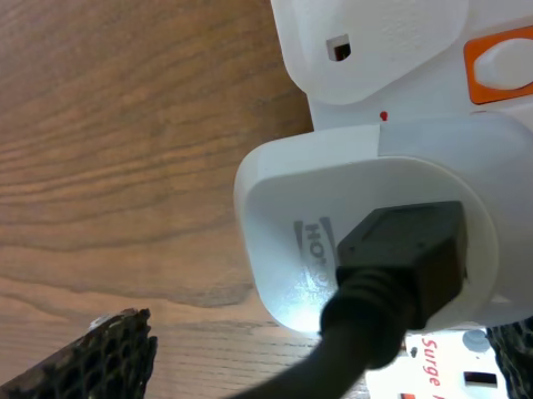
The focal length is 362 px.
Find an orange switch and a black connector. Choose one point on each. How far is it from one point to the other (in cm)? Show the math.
Orange switch: pixel (515, 61), depth ≈ 8.4 cm
Black connector: pixel (399, 255), depth ≈ 4.2 cm
Offset in the image plane ≈ 5.5 cm
Depth offset = 8.4 - 4.2 = 4.2 cm
Distance = sqrt(offset in the image plane^2 + depth offset^2) = sqrt(5.5^2 + 4.2^2) = 6.9 cm
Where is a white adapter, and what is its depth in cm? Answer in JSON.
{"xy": [338, 195], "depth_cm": 7.1}
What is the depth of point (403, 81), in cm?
9.1
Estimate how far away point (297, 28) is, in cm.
9.5
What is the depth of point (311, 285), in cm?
8.0
